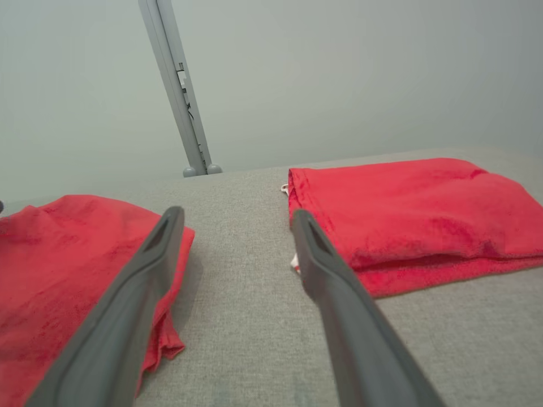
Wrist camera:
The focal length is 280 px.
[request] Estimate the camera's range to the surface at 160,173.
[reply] 77.5 cm
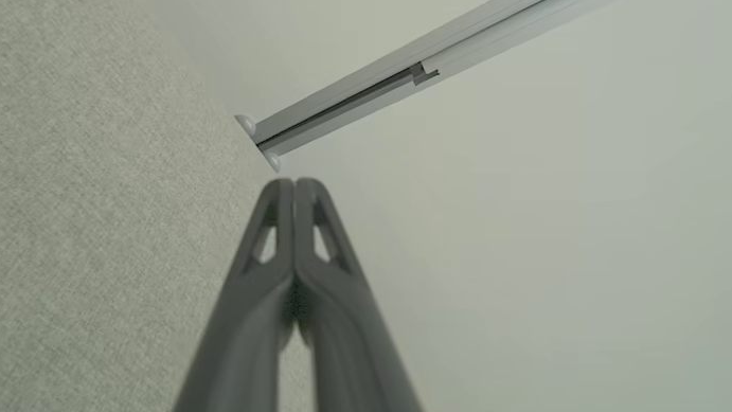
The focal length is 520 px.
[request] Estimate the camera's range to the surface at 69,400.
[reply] 18.2 cm
